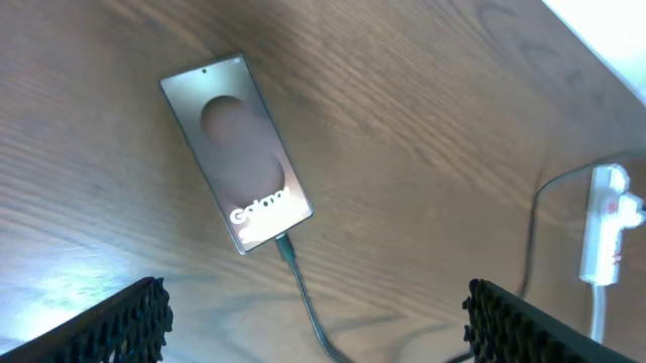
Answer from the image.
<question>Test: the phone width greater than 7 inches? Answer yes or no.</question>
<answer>no</answer>
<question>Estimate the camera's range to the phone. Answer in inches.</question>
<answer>11.0 inches</answer>
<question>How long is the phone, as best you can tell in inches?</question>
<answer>6.3 inches</answer>
